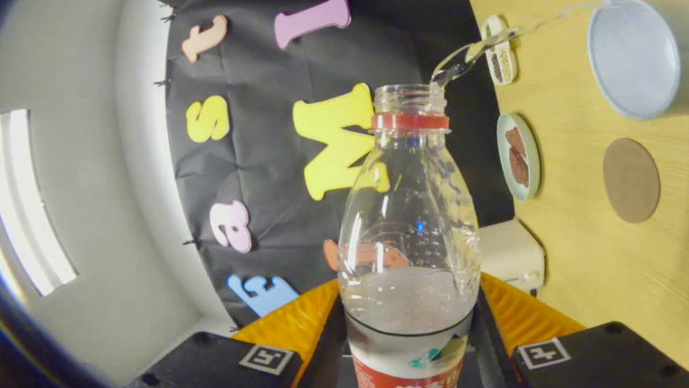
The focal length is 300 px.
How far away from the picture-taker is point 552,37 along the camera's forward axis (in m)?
0.238

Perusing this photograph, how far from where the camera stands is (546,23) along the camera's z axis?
0.238 m

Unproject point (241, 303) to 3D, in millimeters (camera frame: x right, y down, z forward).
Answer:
(-517, 609, 1289)

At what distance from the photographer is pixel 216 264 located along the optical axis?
1.291 metres

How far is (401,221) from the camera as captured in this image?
0.311 feet

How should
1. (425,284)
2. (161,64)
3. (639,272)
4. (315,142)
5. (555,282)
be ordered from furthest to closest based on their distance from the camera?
(161,64) > (315,142) > (555,282) > (639,272) > (425,284)

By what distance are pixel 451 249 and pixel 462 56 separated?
2.546ft

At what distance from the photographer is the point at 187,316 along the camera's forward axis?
4.821 ft

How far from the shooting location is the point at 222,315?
4.857ft

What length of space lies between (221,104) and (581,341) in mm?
1236

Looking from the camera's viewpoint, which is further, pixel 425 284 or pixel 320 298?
pixel 320 298

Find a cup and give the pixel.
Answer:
(668, 57)

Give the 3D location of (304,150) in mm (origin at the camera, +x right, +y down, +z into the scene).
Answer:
(-134, -157, 950)

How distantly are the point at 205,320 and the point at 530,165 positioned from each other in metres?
1.866

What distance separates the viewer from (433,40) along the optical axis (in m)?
0.690

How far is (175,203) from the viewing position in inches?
53.82

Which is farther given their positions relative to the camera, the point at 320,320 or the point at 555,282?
the point at 555,282

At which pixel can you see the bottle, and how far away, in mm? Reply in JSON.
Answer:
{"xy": [410, 258], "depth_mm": 94}

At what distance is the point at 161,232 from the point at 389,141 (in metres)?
1.802

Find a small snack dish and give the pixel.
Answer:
(518, 156)
